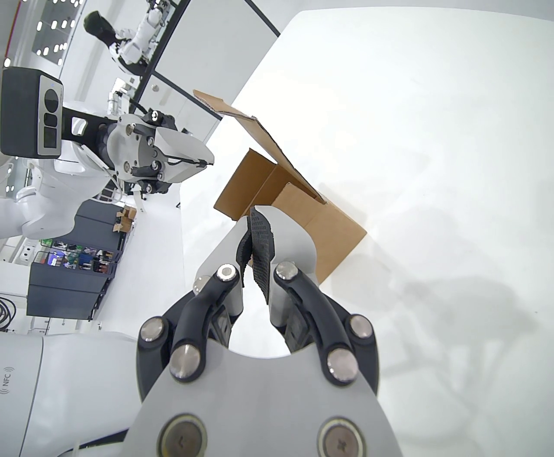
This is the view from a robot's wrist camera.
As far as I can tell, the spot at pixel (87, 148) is 0.242 m from the camera.
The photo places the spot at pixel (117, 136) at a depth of 0.230 m.
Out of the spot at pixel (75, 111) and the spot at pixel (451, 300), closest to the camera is the spot at pixel (451, 300).
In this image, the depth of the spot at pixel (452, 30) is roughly 0.183 m.
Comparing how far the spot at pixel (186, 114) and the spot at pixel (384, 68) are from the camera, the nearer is the spot at pixel (384, 68).
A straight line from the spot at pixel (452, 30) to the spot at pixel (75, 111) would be 0.414 m long.
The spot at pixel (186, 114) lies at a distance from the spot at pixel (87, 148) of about 0.648 m.
